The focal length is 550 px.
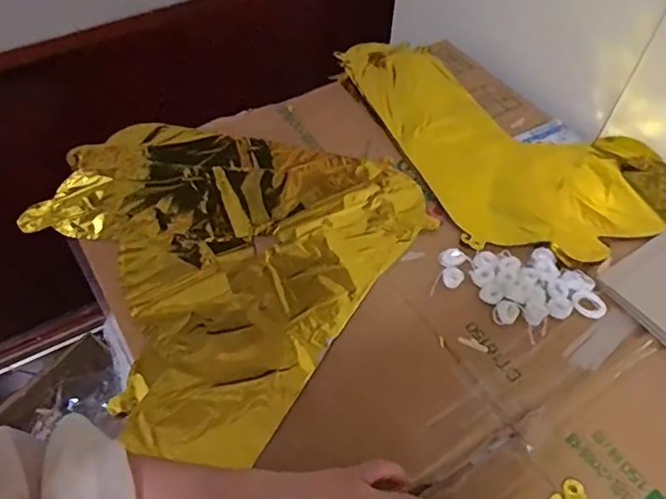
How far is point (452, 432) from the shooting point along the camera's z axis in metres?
0.462

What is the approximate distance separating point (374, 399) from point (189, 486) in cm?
16.9

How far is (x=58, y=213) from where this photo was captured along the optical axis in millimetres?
600

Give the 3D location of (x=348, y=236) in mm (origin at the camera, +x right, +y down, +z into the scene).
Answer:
(16, -14, 572)

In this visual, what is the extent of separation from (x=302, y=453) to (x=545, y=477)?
0.194 meters

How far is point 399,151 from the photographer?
0.658 m

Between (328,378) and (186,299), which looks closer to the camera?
(328,378)

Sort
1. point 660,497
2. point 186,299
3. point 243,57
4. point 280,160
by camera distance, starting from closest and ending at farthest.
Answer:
point 660,497, point 186,299, point 280,160, point 243,57

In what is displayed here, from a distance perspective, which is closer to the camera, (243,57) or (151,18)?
(151,18)

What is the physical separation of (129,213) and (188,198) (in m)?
0.066

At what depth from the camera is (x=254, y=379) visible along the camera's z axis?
47.8 centimetres

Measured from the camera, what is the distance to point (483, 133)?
0.682m

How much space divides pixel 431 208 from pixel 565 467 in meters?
0.277

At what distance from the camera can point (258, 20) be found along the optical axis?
39.75 inches

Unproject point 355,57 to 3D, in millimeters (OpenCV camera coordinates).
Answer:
(31, -266, 759)

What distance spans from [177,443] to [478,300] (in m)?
0.304

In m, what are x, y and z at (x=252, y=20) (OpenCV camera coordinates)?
(-0.149, -0.423, 1.004)

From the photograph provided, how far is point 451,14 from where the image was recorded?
86.8cm

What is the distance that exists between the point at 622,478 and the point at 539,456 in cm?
6.2

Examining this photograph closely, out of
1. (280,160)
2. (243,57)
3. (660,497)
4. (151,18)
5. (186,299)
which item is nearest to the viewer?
(660,497)

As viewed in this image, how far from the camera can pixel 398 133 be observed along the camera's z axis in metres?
0.669

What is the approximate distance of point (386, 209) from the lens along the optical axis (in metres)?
0.593
